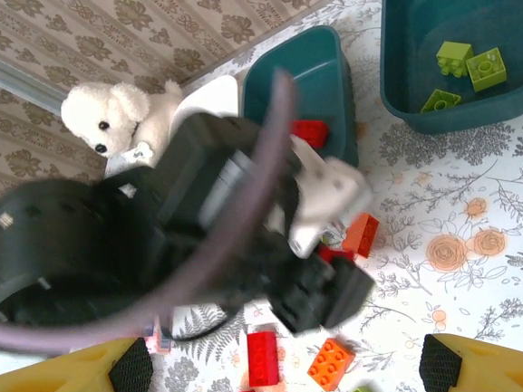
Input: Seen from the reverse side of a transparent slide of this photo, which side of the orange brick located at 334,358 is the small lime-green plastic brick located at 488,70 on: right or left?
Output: left
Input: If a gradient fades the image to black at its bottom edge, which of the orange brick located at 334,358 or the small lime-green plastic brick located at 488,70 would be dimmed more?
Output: the orange brick
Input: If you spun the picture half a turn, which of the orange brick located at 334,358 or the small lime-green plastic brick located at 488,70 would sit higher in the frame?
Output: the orange brick
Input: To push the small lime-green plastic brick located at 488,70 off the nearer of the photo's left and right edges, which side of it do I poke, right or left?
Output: left
